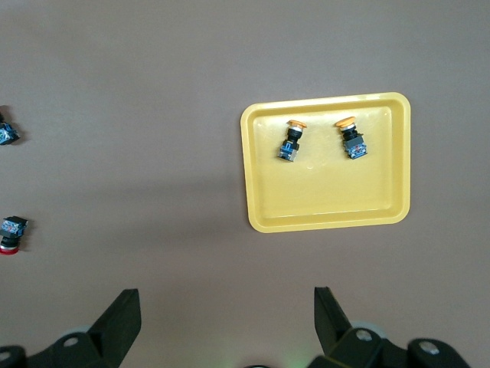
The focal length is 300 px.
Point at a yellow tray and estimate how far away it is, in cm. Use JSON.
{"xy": [325, 189], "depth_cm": 62.7}
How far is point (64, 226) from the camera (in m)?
0.65
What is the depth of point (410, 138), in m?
0.60
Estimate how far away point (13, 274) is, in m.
0.68
